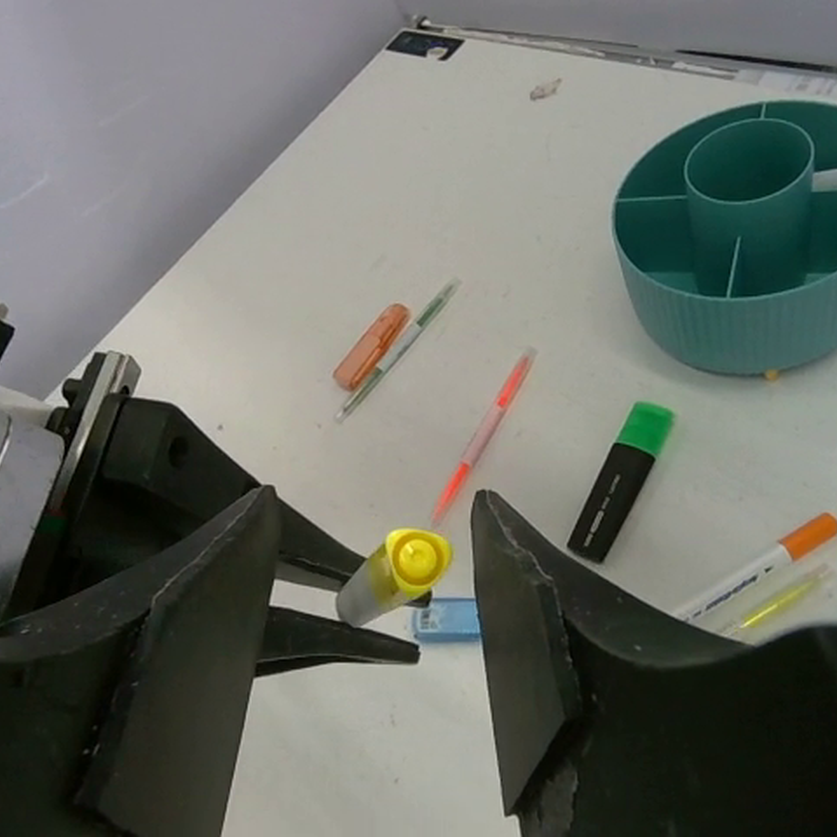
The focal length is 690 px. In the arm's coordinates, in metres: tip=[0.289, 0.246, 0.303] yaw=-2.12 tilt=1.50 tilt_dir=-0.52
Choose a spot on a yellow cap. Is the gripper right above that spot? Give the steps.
Yellow cap: pixel (415, 562)
Where the gripper would land: (607, 736)
Offset right in the image ≈ 0.008 m (measured in the arm's xy plane; from this camera angle, the point appears left of the landing spot)
Offset up in the image ≈ -0.014 m (measured in the arm's xy plane; from this camera angle, the point appears above the landing spot)
Image right, in the arm's axes = (cos(yaw), sin(yaw)) = (cos(-2.12), sin(-2.12)) = (-0.522, -0.853)
Image up, in the arm's axes = (-sin(yaw), cos(yaw)) = (0.853, -0.522)
Move = offset right × image right + offset up × image up = 0.008 × (-0.522, -0.853) + (-0.014) × (0.853, -0.522) = (-0.016, 0.000) m
Target = tip + move = (0.289, 0.246) + (-0.016, 0.000) = (0.273, 0.246) m
Length of the move = √((-0.016)² + 0.000²) = 0.016 m
Lined up (within 0.02 m)? 0.016 < 0.02, so yes
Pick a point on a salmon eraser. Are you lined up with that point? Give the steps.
Salmon eraser: pixel (370, 346)
Where the gripper would land: (607, 736)
Offset right in the image ≈ -0.140 m
Offset up in the image ≈ 0.303 m
Image right, in the arm's axes = (cos(yaw), sin(yaw)) = (cos(-2.12), sin(-2.12)) = (-0.522, -0.853)
Image up, in the arm's axes = (-sin(yaw), cos(yaw)) = (0.853, -0.522)
Move = offset right × image right + offset up × image up = -0.140 × (-0.522, -0.853) + 0.303 × (0.853, -0.522) = (0.332, -0.039) m
Target = tip + move = (0.289, 0.246) + (0.332, -0.039) = (0.621, 0.207) m
Length of the move = √(0.332² + (-0.039)²) = 0.334 m
Lined up (within 0.02 m)? 0.334 ≥ 0.02, so no
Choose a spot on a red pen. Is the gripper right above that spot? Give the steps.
Red pen: pixel (485, 433)
Where the gripper would land: (607, 736)
Offset right in the image ≈ -0.051 m
Offset up in the image ≈ 0.201 m
Image right, in the arm's axes = (cos(yaw), sin(yaw)) = (cos(-2.12), sin(-2.12)) = (-0.522, -0.853)
Image up, in the arm's axes = (-sin(yaw), cos(yaw)) = (0.853, -0.522)
Move = offset right × image right + offset up × image up = -0.051 × (-0.522, -0.853) + 0.201 × (0.853, -0.522) = (0.198, -0.061) m
Target = tip + move = (0.289, 0.246) + (0.198, -0.061) = (0.487, 0.185) m
Length of the move = √(0.198² + (-0.061)²) = 0.207 m
Lined up (within 0.02 m)? 0.207 ≥ 0.02, so no
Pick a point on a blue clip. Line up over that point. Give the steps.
Blue clip: pixel (447, 619)
Where the gripper would land: (607, 736)
Offset right in the image ≈ -0.084 m
Offset up in the image ≈ 0.070 m
Image right, in the arm's axes = (cos(yaw), sin(yaw)) = (cos(-2.12), sin(-2.12)) = (-0.522, -0.853)
Image up, in the arm's axes = (-sin(yaw), cos(yaw)) = (0.853, -0.522)
Move = offset right × image right + offset up × image up = -0.084 × (-0.522, -0.853) + 0.070 × (0.853, -0.522) = (0.104, 0.035) m
Target = tip + move = (0.289, 0.246) + (0.104, 0.035) = (0.393, 0.281) m
Length of the move = √(0.104² + 0.035²) = 0.110 m
Already lined up (within 0.02 m)? 0.110 ≥ 0.02, so no
